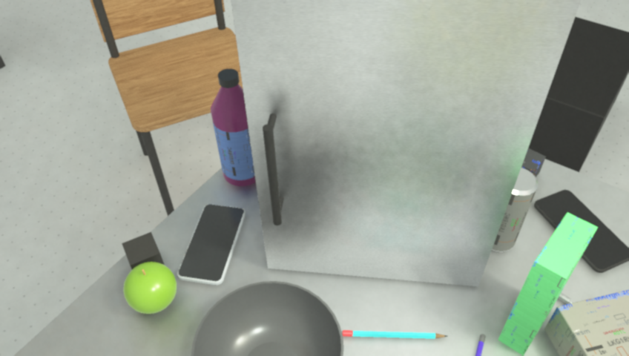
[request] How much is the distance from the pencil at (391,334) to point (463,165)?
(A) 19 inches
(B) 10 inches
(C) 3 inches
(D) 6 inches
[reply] (B) 10 inches
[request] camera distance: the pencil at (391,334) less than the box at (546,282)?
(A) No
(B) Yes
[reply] (A) No
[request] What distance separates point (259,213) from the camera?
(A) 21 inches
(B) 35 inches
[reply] (B) 35 inches
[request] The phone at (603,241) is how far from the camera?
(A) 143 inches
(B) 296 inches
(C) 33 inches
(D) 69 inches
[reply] (C) 33 inches
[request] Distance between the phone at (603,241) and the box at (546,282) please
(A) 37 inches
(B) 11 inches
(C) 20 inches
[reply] (B) 11 inches
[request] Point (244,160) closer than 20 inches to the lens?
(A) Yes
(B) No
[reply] (B) No
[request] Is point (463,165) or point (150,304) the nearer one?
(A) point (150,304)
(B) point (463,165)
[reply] (B) point (463,165)
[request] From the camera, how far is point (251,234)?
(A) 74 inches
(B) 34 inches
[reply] (B) 34 inches
